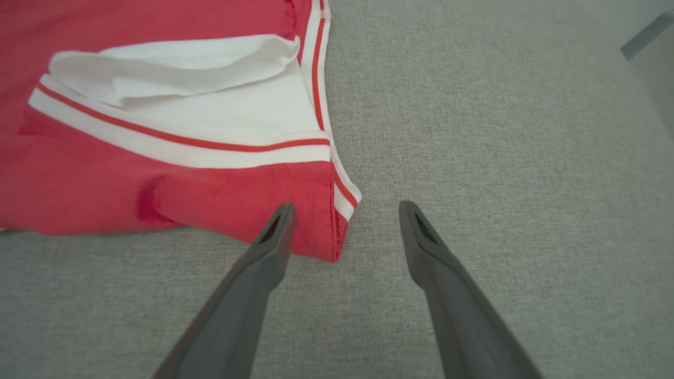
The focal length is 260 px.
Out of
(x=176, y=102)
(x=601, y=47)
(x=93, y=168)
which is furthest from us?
(x=601, y=47)

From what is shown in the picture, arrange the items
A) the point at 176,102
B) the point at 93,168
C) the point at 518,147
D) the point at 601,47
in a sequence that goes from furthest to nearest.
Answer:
the point at 601,47 → the point at 518,147 → the point at 176,102 → the point at 93,168

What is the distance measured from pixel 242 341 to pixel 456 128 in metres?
0.166

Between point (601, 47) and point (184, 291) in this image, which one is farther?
point (601, 47)

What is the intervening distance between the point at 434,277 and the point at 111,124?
0.161 metres

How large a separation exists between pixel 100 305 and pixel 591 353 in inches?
9.79

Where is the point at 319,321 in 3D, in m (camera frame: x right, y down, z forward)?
(-0.008, 0.063, 0.123)

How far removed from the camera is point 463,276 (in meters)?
0.070

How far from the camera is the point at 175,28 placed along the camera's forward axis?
17.0 cm

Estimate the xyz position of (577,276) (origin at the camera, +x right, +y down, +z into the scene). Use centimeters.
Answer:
(13.9, 5.0, 14.4)

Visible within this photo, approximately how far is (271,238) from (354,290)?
0.207 feet

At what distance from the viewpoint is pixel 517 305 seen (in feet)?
0.442

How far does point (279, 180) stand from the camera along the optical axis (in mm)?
121

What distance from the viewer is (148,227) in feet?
0.386

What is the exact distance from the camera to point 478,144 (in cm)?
16.6

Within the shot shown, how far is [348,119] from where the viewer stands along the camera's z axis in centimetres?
16.1

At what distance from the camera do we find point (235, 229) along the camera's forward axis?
116 mm

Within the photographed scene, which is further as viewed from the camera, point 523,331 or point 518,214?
point 518,214

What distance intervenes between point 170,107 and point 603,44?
37.5cm

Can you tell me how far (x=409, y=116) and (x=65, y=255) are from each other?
0.200 m

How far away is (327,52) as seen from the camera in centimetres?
18.0

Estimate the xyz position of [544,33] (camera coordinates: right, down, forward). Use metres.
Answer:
(0.186, -0.139, 0.223)
